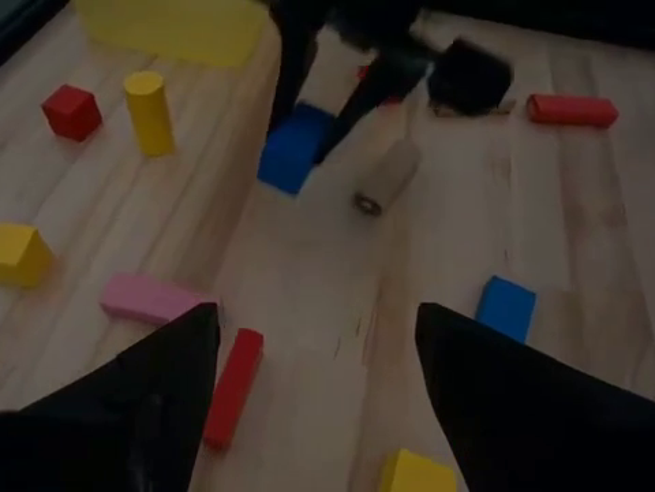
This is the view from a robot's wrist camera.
If this image were projected onto a thin translucent screen, which side of the red bar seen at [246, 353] would the small yellow cube seen at [12, 257] seem to be on, right or left, to someone standing beside the projector?
Left
Horizontally in the camera view, the space between the small yellow cube seen at [12, 257] and the red bar lies on which side of the small yellow cube seen at [12, 257], right or left?
Right
